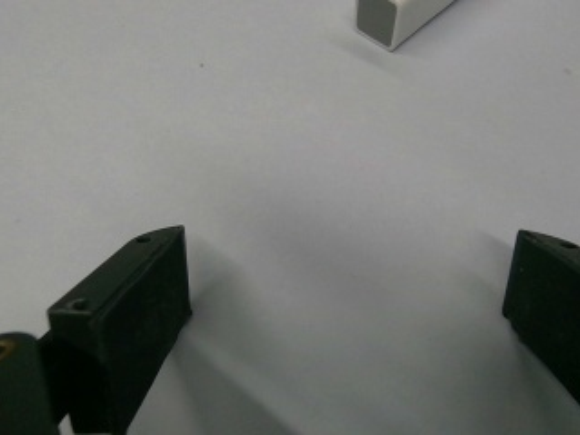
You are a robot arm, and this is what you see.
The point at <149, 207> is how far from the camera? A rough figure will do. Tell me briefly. Its depth is about 12 centimeters.
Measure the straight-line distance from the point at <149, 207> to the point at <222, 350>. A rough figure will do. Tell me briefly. Close to 5 centimeters.
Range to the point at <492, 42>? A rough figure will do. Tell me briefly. The camera is 14 centimeters from the point at <492, 42>.
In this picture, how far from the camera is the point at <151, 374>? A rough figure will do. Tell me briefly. 7 centimeters from the camera.
